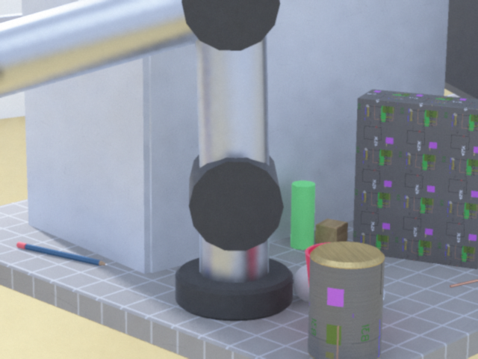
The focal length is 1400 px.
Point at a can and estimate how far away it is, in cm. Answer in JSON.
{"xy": [346, 301], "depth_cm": 136.1}
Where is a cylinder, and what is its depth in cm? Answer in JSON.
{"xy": [302, 215], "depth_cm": 172.8}
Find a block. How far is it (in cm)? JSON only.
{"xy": [331, 231], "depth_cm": 175.1}
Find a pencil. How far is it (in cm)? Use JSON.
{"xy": [60, 254], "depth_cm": 170.0}
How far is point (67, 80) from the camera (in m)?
1.704
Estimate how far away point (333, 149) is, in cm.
181.1
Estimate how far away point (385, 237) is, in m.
1.713
